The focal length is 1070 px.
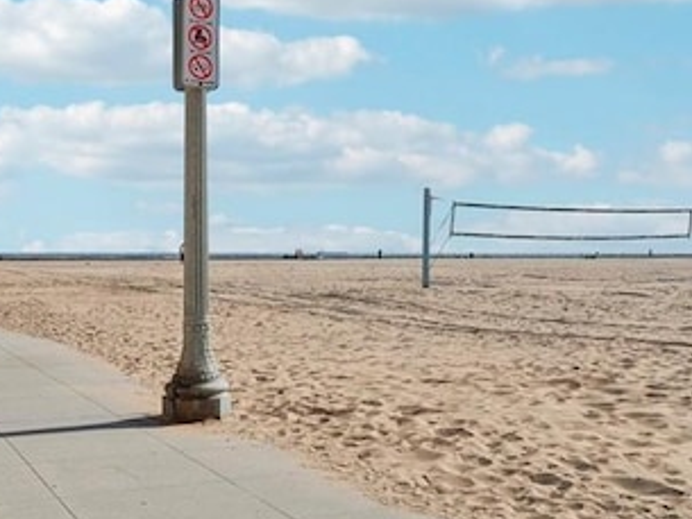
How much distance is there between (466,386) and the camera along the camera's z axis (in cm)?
1045

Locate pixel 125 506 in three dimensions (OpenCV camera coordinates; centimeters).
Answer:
(-115, 129, 566)

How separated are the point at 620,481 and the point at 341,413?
9.83ft

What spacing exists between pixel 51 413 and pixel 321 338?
7.44m

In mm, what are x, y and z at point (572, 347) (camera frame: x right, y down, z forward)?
(3003, 1172, 13973)

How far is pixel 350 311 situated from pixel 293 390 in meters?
12.2

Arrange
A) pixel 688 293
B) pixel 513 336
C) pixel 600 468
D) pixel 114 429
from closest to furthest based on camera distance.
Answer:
pixel 600 468, pixel 114 429, pixel 513 336, pixel 688 293

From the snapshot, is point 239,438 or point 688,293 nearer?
point 239,438

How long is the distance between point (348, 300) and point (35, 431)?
1872 centimetres

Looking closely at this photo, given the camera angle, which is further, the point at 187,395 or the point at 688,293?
the point at 688,293

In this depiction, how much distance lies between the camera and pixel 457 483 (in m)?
6.45

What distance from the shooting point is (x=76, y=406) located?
908cm

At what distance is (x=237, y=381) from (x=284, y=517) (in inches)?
219

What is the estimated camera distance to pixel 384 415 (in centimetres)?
873

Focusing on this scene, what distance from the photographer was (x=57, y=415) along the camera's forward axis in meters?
8.62

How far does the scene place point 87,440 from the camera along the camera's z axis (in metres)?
7.57

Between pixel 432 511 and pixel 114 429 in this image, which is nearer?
pixel 432 511

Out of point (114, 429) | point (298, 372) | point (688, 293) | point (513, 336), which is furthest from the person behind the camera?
point (688, 293)

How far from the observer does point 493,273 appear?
46300 millimetres

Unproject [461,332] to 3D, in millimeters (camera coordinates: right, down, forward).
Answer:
(1843, 1154, 16866)

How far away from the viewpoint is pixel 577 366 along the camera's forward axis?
468 inches

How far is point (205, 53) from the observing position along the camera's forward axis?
28.2 ft

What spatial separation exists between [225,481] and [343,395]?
3.67 meters
